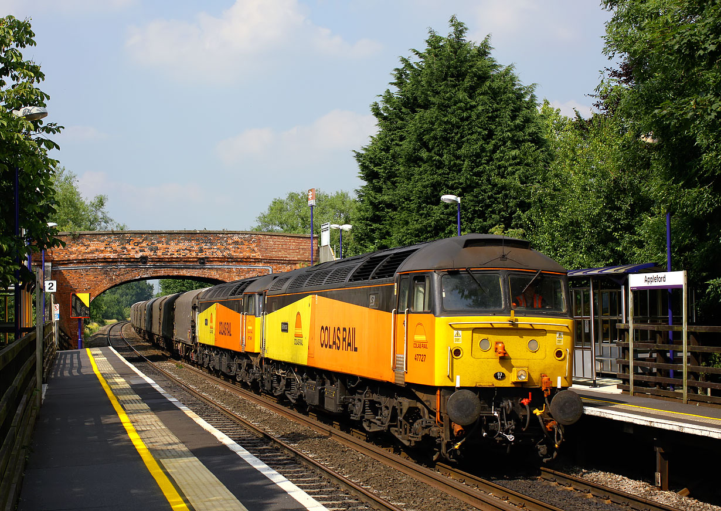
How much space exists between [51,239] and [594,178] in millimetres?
16069

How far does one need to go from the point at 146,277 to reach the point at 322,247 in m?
10.3

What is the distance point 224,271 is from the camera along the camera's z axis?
125 ft

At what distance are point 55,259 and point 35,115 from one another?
25.6 metres

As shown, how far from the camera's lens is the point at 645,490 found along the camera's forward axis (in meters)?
9.15

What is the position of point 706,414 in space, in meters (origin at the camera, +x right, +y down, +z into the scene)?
(4.93, 2.26, 9.42)

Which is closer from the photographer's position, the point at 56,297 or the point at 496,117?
the point at 496,117

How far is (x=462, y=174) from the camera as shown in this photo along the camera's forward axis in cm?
2814

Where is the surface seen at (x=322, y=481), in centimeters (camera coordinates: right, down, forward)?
(-51, 304, 891)

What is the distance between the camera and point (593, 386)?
44.1 ft

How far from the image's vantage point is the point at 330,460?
10102mm

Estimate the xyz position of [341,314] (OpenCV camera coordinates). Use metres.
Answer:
(-0.34, 1.06, 11.98)

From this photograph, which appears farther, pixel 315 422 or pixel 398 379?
pixel 315 422

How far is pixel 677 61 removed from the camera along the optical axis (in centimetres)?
1265

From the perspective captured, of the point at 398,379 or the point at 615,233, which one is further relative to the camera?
the point at 615,233

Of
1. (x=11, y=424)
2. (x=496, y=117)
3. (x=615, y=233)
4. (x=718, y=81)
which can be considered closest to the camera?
(x=11, y=424)

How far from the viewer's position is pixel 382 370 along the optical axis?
10148 mm

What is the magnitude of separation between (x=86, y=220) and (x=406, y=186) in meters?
52.4

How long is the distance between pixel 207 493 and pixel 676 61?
11.4 m

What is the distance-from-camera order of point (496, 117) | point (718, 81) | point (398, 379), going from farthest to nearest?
point (496, 117)
point (718, 81)
point (398, 379)

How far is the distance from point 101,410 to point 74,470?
5.51 m

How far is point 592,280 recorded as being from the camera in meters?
15.3

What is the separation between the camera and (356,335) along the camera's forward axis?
36.7 ft
